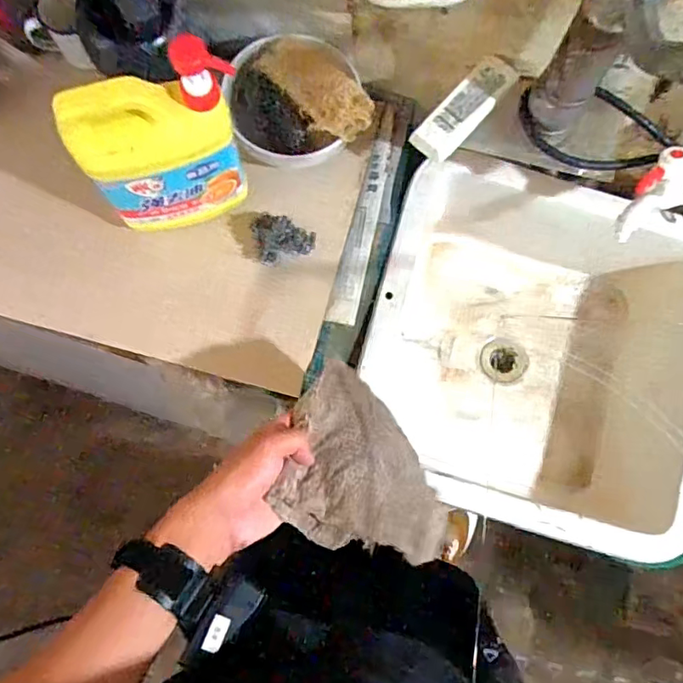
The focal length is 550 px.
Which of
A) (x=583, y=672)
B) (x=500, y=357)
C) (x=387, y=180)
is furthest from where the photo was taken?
(x=583, y=672)

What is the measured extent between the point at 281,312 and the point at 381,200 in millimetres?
195

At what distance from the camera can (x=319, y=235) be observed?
2.167 feet

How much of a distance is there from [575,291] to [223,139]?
0.61m

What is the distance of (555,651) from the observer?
1.25 meters

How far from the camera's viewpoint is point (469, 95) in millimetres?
596

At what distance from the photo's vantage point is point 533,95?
0.56 meters

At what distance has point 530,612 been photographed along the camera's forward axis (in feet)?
4.18

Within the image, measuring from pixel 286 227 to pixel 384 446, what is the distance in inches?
10.96

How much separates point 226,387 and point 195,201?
0.719 feet

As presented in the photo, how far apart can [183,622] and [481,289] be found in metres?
0.66

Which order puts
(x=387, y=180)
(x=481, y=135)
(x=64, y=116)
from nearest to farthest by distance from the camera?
1. (x=64, y=116)
2. (x=481, y=135)
3. (x=387, y=180)

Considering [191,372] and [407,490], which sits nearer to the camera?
[407,490]

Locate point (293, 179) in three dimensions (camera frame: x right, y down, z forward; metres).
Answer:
(-0.056, -0.188, 0.643)

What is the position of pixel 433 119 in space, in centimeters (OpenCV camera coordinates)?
(9.8, -23.6, 58.7)

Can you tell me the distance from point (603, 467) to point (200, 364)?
2.023 ft

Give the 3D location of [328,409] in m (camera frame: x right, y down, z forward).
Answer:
(-0.012, 0.061, 0.496)

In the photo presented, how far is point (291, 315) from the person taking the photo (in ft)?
2.12

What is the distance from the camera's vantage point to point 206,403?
2.230 ft

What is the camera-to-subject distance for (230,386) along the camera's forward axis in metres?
0.67

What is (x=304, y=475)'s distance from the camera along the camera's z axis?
0.47 metres

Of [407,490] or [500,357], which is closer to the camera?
[407,490]

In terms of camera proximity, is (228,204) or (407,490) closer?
(407,490)
